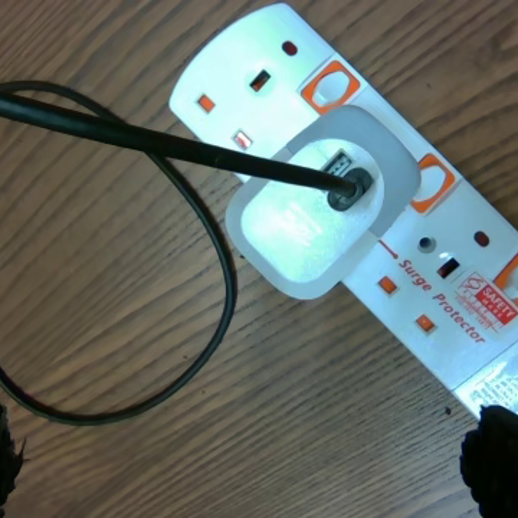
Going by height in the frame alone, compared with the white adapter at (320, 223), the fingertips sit lower.
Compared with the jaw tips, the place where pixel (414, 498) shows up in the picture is lower.
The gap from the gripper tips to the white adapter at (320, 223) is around 9 cm.
